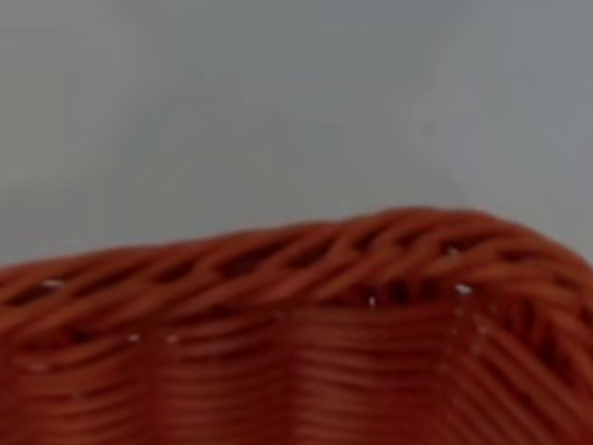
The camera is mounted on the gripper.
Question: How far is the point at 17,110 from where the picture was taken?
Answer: 0.36 m

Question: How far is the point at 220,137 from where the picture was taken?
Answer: 0.35 m

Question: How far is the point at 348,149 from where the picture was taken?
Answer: 0.35 m

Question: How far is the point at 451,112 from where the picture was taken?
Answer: 0.36 m

